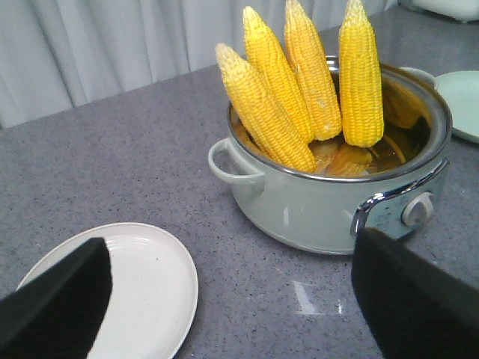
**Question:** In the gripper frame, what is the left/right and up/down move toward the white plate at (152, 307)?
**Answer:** Left: 8.2 cm, down: 21.2 cm

